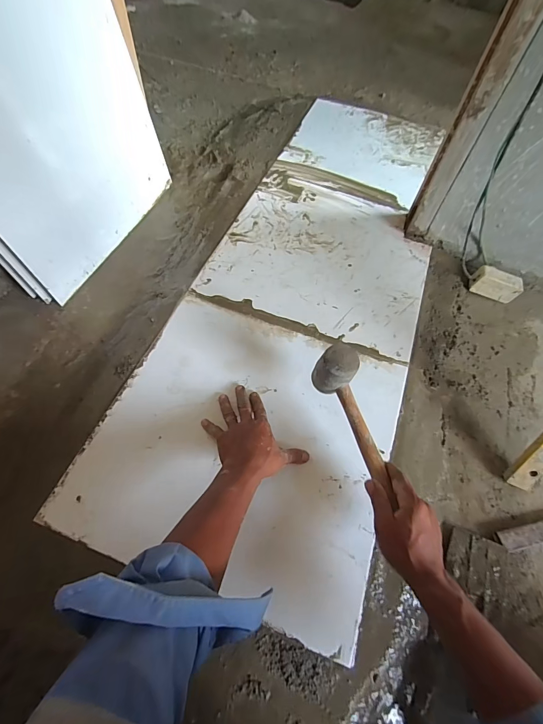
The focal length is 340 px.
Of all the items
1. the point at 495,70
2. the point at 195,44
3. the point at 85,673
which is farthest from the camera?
the point at 195,44

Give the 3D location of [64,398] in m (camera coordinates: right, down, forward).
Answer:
(-0.382, 0.067, 0.626)

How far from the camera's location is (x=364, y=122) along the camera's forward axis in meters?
1.127

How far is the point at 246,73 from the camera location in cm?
132.1

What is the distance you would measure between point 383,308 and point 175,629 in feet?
2.204

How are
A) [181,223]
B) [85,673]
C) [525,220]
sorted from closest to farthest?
1. [85,673]
2. [525,220]
3. [181,223]

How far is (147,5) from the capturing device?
5.036ft

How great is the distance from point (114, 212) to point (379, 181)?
0.729m

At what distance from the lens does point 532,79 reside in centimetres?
55.9

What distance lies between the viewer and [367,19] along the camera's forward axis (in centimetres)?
166.9

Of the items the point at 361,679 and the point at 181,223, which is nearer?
the point at 361,679

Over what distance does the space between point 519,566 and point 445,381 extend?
336 millimetres

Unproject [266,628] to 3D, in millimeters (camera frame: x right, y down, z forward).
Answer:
(-7, 365, 465)

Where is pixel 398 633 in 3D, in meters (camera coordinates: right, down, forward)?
(0.179, 0.382, 0.478)

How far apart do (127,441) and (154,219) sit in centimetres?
62.1

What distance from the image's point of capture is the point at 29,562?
0.481 m

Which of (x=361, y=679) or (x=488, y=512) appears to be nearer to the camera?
(x=361, y=679)

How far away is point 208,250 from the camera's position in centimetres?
81.6

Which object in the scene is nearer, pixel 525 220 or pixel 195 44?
pixel 525 220

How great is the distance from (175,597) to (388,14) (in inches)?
98.74

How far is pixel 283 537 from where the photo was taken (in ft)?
1.714

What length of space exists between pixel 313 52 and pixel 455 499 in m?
1.797

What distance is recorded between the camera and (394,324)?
28.95 inches
